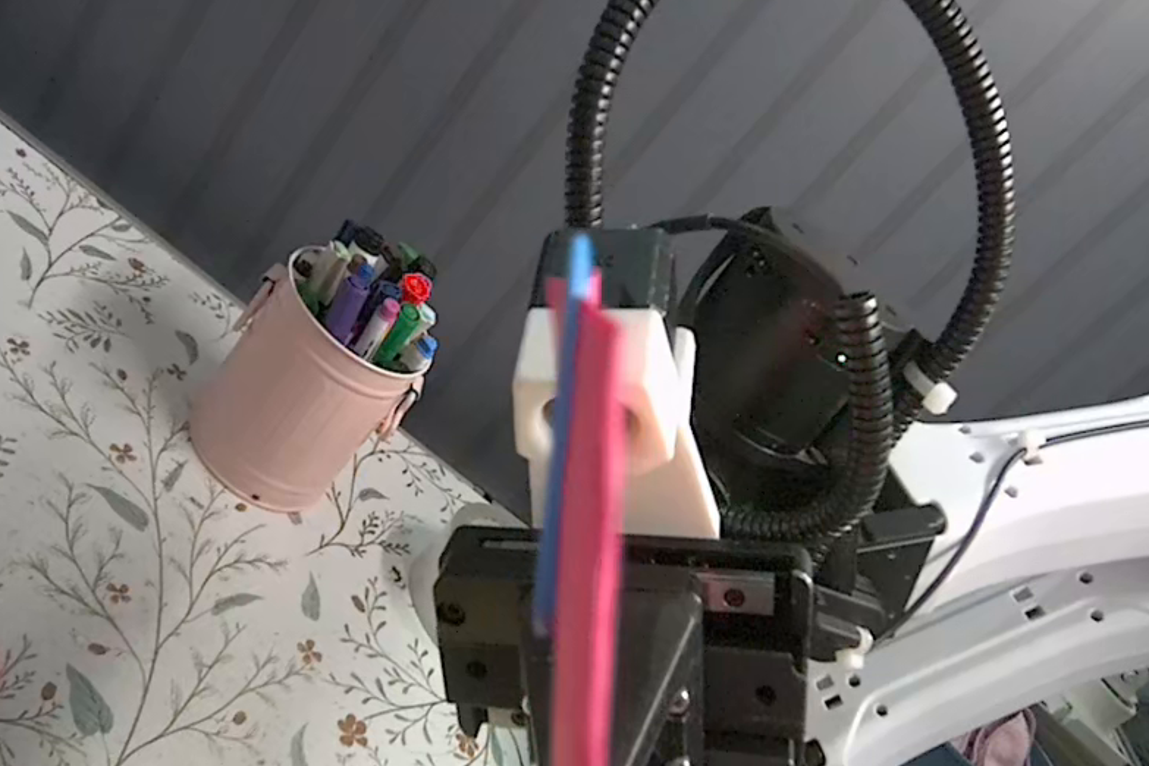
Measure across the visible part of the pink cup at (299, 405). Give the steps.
Actual size ≈ 9.0 cm
Opposite edges: (234, 333), (348, 459)
Size in the image = √((348 - 234)² + (459 - 333)²) = 170 px
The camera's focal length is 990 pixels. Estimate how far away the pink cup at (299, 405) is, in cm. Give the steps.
Distance from the camera = focal length × actual size / size in the image = 990 × 9.0 / 170 = 52.4 cm
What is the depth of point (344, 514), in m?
0.620
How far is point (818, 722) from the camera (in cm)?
48.2
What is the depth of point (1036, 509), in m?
0.397
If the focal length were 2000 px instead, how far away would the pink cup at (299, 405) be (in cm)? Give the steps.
Distance from the camera = focal length × actual size / size in the image = 2000 × 9.0 / 170 = 105.9 cm
